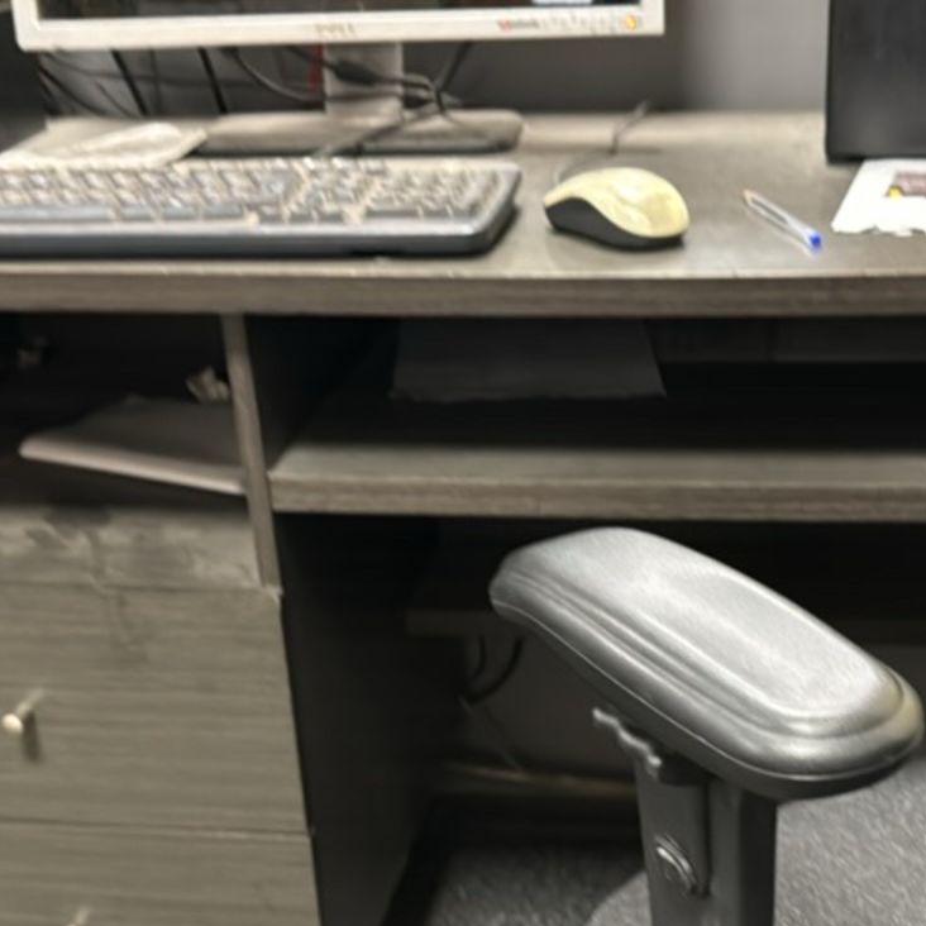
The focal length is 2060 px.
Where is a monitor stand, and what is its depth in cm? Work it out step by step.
Position in the image: (363, 118)
Endpoints: (211, 123), (519, 115)
Size in the image = √((519 − 211)² + (123 − 115)²) = 308 px
Actual size ≈ 24.1 cm
Depth = focal length × actual size / size in the image = 2060 × 24.1 / 308 = 161.2 cm
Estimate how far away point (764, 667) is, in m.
0.93
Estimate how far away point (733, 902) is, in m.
0.99
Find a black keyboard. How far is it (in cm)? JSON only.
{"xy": [186, 208], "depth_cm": 131.0}
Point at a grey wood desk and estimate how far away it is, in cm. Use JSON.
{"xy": [381, 504], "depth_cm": 134.5}
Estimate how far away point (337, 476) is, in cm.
135.0
